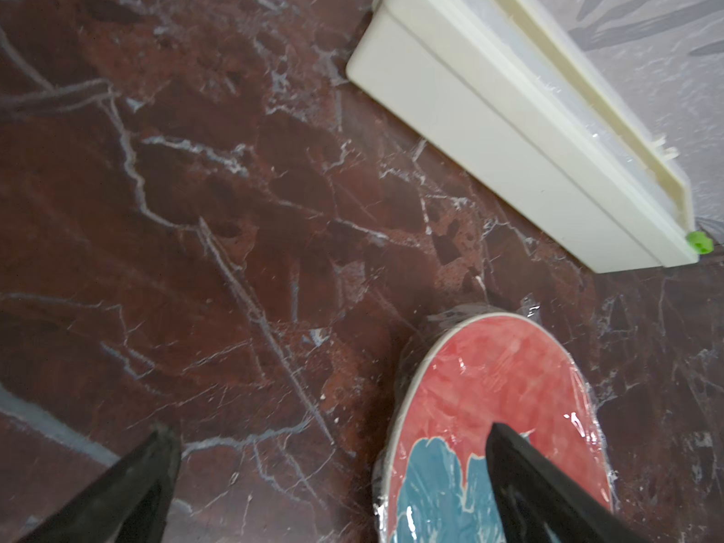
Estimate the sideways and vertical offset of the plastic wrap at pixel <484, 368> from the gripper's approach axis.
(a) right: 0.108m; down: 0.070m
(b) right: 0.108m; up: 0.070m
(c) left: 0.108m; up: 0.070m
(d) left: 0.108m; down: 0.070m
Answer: a
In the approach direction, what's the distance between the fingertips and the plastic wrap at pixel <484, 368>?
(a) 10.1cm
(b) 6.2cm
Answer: a
